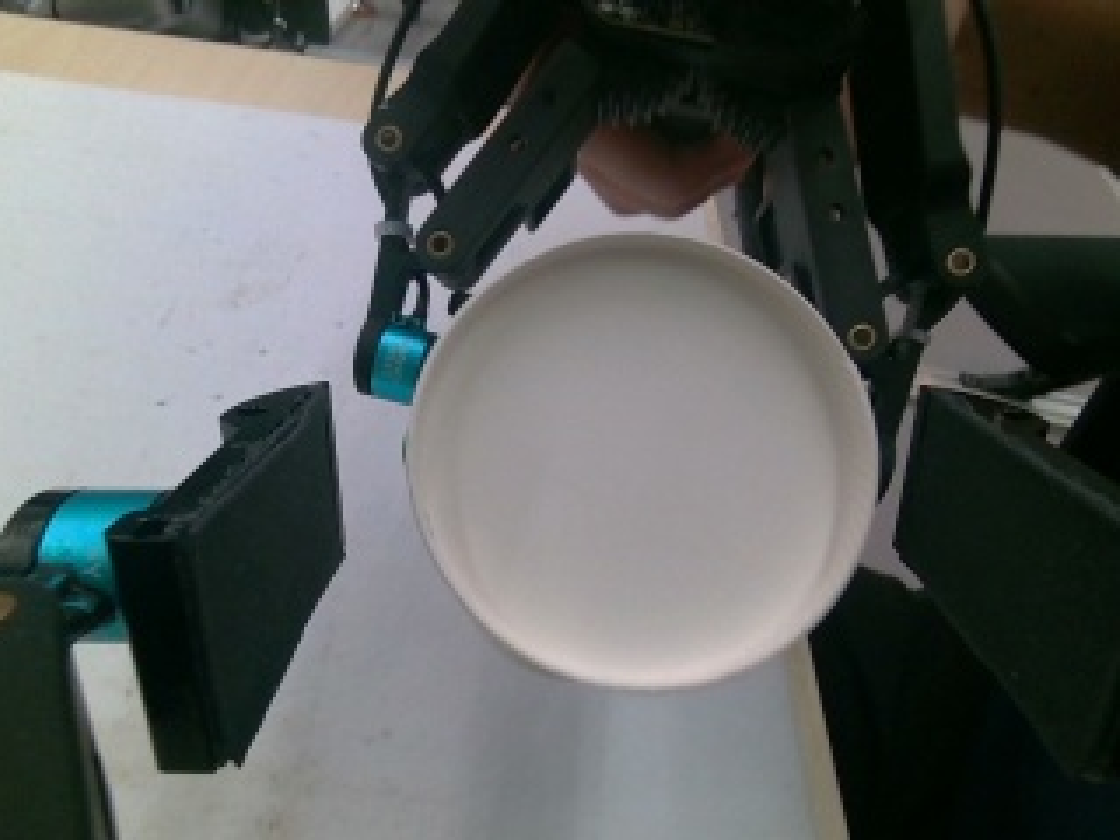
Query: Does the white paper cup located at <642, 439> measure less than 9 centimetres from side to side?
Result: yes
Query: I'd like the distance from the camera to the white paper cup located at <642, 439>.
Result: 3.6 inches
